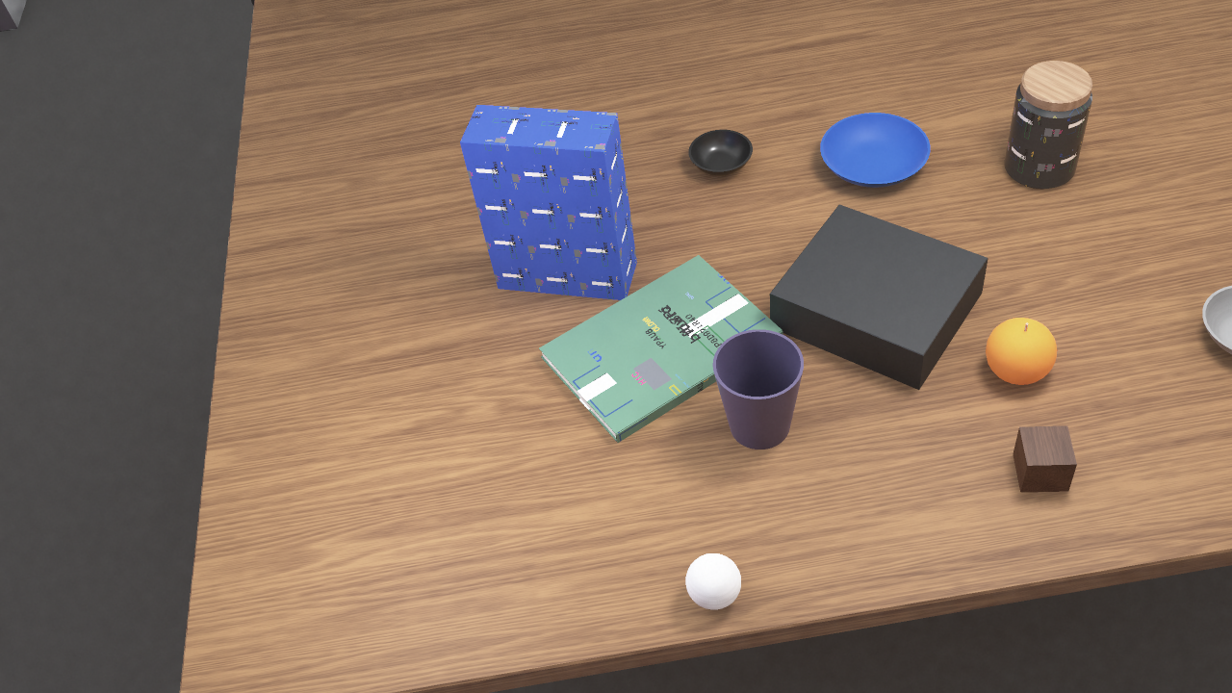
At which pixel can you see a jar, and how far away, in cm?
(1048, 124), 135.3 cm

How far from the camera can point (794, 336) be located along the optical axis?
1321 millimetres

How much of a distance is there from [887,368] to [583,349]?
1.046 feet

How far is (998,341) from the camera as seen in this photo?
122.4 centimetres

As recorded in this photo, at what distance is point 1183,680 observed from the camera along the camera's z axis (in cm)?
171.5

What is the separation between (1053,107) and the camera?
4.390 feet

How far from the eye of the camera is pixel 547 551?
1184 millimetres

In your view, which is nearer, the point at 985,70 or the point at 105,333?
the point at 985,70

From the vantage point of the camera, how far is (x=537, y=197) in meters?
1.289

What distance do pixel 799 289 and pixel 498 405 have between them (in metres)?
0.339

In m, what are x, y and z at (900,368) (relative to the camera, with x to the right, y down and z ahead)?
(0.288, 0.022, 1.254)

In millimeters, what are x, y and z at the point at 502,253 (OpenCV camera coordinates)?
(-125, -103, 1369)

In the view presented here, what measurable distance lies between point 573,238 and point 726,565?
0.409 m

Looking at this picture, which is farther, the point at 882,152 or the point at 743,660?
the point at 743,660

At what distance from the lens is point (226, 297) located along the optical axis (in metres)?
1.456

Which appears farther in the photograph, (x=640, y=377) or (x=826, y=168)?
(x=826, y=168)

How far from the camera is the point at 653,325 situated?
1336 mm

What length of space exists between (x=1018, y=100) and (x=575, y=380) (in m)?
0.582
